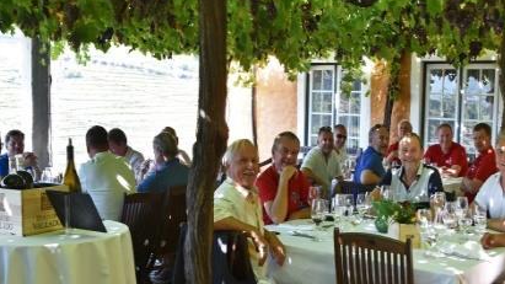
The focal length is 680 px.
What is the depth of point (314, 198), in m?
4.840
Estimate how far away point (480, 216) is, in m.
4.520
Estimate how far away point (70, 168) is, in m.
4.191
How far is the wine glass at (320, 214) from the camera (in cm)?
459.0
